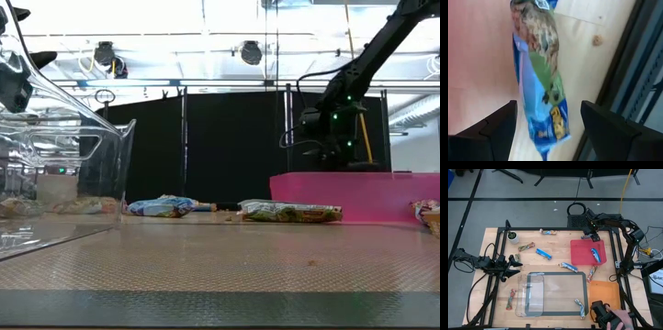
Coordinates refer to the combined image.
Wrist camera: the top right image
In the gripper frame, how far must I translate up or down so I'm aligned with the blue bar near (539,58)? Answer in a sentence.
Shift 38 mm up to line up.
